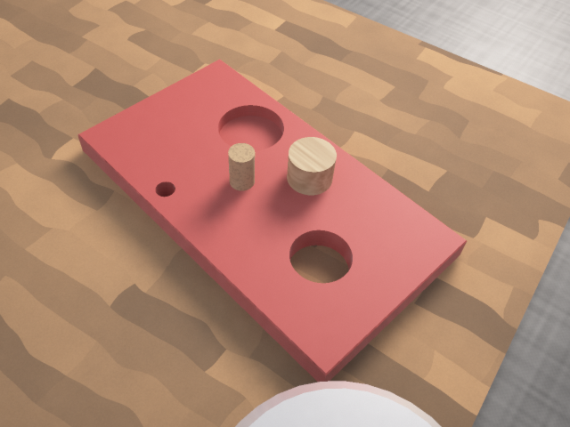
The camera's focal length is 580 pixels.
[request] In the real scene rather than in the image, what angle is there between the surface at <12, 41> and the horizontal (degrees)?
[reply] 0
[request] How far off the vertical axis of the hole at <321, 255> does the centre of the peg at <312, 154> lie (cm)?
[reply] 4.3
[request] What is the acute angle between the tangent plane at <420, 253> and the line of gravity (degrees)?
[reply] 90
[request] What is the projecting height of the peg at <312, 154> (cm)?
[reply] 1.6
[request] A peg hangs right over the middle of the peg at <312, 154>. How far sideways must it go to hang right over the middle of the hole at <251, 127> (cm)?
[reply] 4.2
